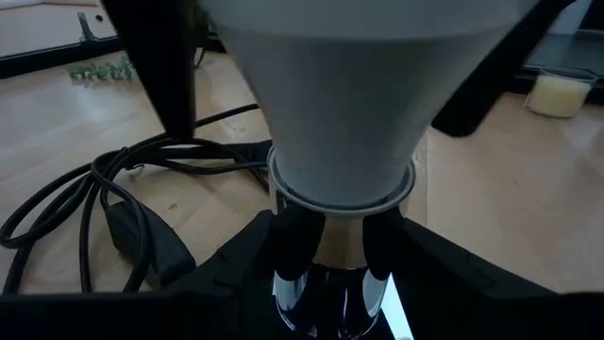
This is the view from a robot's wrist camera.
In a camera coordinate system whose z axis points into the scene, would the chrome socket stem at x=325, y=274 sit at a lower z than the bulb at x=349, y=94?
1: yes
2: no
2
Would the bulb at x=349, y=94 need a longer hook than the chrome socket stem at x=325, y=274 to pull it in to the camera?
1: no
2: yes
1
